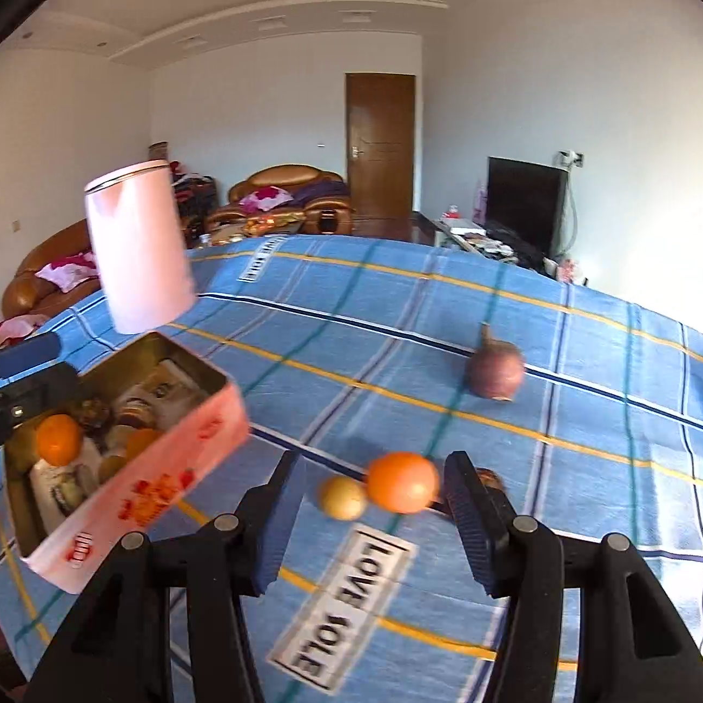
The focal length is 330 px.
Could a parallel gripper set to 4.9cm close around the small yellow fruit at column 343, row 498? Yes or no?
Yes
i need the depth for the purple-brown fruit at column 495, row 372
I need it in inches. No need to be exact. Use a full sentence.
The camera sees the purple-brown fruit at column 495, row 372 at a depth of 9in.
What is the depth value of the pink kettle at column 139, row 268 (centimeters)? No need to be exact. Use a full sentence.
The distance between the lens and the pink kettle at column 139, row 268 is 32cm.
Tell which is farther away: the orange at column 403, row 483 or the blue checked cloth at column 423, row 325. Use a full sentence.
Looking at the orange at column 403, row 483 and the blue checked cloth at column 423, row 325, the one further back is the blue checked cloth.
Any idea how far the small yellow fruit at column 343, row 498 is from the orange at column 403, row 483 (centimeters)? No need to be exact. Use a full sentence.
The Euclidean distance from the small yellow fruit at column 343, row 498 to the orange at column 403, row 483 measures 3cm.
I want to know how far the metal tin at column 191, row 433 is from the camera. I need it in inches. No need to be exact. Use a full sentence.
The metal tin at column 191, row 433 lies at roughly 7in from the camera.
